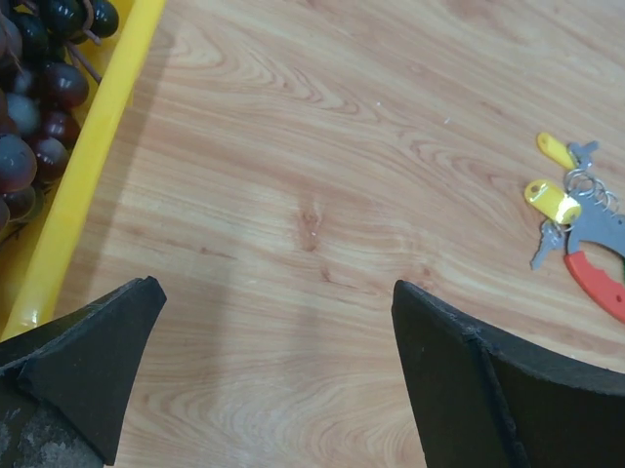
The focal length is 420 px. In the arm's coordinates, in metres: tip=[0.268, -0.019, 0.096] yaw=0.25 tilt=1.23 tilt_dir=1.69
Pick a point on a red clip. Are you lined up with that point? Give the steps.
Red clip: pixel (609, 293)
Where the gripper would land, going straight down: (212, 317)
Gap right in the picture ≈ 0.333 m
Gap up in the picture ≈ 0.037 m
Picture right, in the arm's axes = (cos(yaw), sin(yaw)) = (cos(0.25), sin(0.25)) = (0.969, 0.247)
Picture up, in the arm's axes = (-sin(yaw), cos(yaw)) = (-0.247, 0.969)
Move = gap right × picture right + gap up × picture up = 0.333 × (0.969, 0.247) + 0.037 × (-0.247, 0.969) = (0.314, 0.118) m
Target = tip + move = (0.268, -0.019) + (0.314, 0.118) = (0.582, 0.099) m
Length of the move = √(0.314² + 0.118²) = 0.335 m
Lined up (within 0.02 m)? 0.335 ≥ 0.02, so no
